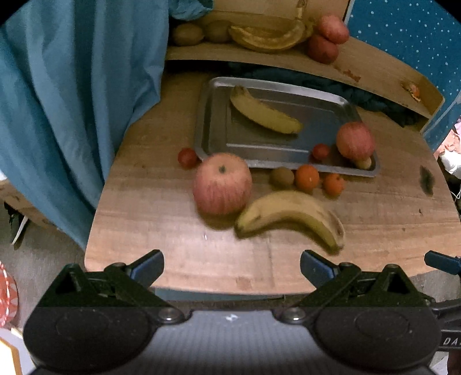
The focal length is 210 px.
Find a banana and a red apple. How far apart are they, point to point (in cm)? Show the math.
Banana: at (293, 206), depth ≈ 22.2 cm
Red apple: at (223, 183), depth ≈ 20.2 cm
Difference across the image ≈ 7.7 cm
Depth difference = 22.2 - 20.2 = 2.0 cm
Straight-line distance = sqrt(difference across the image^2 + depth difference^2) = sqrt(7.7^2 + 2.0^2) = 8.0 cm
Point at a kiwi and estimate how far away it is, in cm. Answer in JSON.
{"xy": [216, 33], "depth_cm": 31.2}
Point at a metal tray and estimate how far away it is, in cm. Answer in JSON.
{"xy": [223, 129], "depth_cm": 30.4}
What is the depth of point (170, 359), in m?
0.039
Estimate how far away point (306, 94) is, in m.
0.360
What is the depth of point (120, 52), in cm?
21.4
